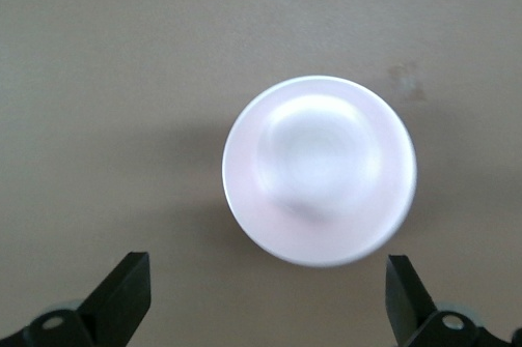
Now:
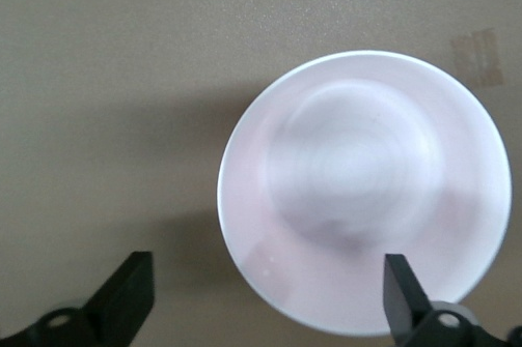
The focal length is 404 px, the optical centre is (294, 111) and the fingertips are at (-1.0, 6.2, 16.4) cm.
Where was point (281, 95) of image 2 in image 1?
[265, 107]
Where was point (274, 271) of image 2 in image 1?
[270, 235]
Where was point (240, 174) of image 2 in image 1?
[238, 164]
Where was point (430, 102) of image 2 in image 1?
[368, 111]
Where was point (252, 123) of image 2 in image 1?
[246, 126]
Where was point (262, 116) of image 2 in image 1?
[252, 122]
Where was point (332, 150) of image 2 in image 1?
[303, 147]
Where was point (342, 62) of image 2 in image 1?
[309, 82]
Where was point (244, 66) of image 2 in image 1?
[244, 83]
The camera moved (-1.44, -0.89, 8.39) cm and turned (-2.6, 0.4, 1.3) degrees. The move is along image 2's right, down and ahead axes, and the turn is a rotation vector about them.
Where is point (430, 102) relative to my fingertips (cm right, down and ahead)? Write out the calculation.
Same point in image 1: (368, 111)
Lens distortion: small
With the camera's turn undone = (368, 111) rotated by (2.6, -0.4, -1.3) degrees = (365, 91)
Disparity in x = 365 - 430 = -65 px
Pixels from centre = 365 - 294 = 71 px
Depth = (focal length * move right - pixels from centre * move ahead) / disparity = (404 * (-1.44) - 71 * 8.39) / (-65) = (-581.76 - 595.69) / (-65) = -1177.45 / (-65) = 18.1 cm
Right of the camera = (x - centre x) * depth / focal length = (430 - 294) * 18.1 / 404 = 6.1 cm
Down from the camera = (y - centre y) * depth / focal length = (102 - 111) * 18.1 / 404 = -0.4 cm
Offset = (right, down, depth) - fingertips = (6.1, -0.4, 18.1) - (-1.0, 6.2, 16.4) = (7.1, -6.6, 1.7) cm
Between the fingers? no
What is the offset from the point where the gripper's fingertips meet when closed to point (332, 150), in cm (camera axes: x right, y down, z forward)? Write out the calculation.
Same point in image 1: (303, 147)
Lens distortion: small
With the camera's turn undone = (303, 147) rotated by (2.6, -0.4, -1.3) degrees = (301, 128)
Disparity in x = 301 - 332 = -31 px
Pixels from centre = 301 - 294 = 7 px
Depth = (focal length * move right - pixels from centre * move ahead) / disparity = (404 * (-1.44) - 7 * 8.39) / (-31) = (-581.76 - 58.73) / (-31) = -640.49 / (-31) = 20.7 cm
Right of the camera = (x - centre x) * depth / focal length = (332 - 294) * 20.7 / 404 = 1.9 cm
Down from the camera = (y - centre y) * depth / focal length = (150 - 111) * 20.7 / 404 = 2.0 cm
Offset = (right, down, depth) - fingertips = (1.9, 2.0, 20.7) - (-1.0, 6.2, 16.4) = (2.9, -4.2, 4.3) cm
Between the fingers? no
